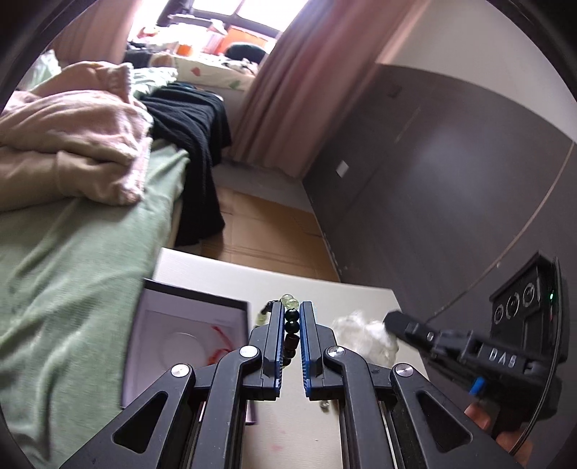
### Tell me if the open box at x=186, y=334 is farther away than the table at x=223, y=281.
nope

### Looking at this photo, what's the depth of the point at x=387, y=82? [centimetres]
98.1

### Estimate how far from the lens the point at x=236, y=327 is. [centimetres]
21.6

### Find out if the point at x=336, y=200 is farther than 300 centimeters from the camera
nope

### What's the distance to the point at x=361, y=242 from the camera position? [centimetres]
103.8

